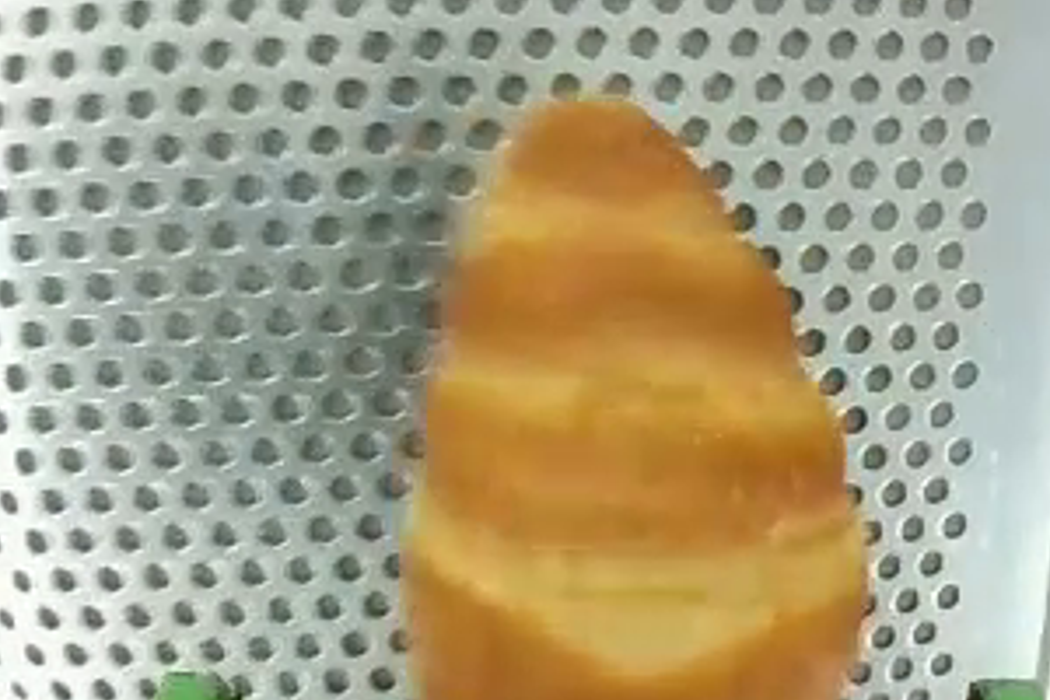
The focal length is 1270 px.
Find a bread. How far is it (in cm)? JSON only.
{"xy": [638, 561], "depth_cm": 16.0}
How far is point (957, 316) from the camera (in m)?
0.208
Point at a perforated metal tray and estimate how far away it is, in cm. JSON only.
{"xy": [15, 36], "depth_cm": 17.7}
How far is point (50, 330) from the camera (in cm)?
18.8
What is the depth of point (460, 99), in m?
0.192
